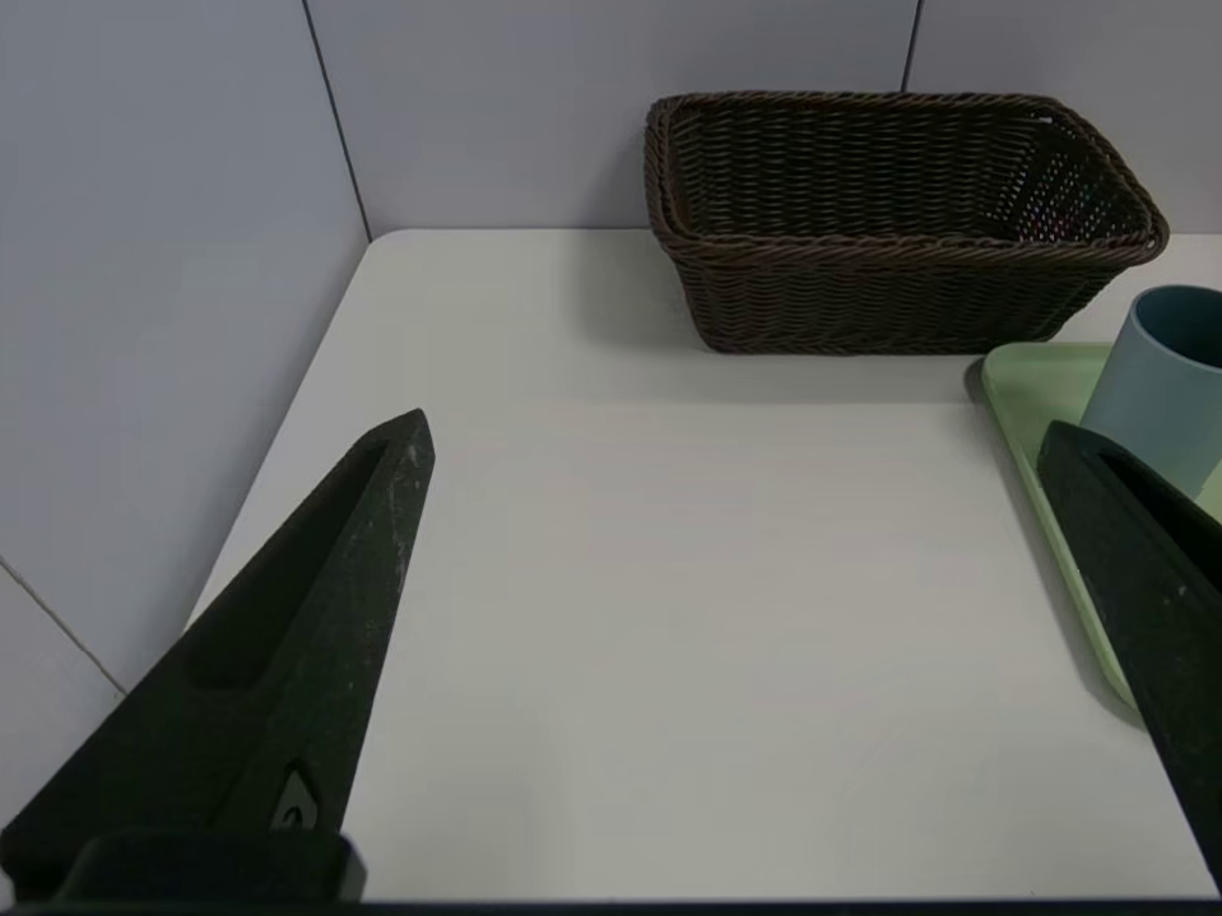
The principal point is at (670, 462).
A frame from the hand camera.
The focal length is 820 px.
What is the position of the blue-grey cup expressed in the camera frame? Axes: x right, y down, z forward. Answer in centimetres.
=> (24.0, -2.2, 38.1)
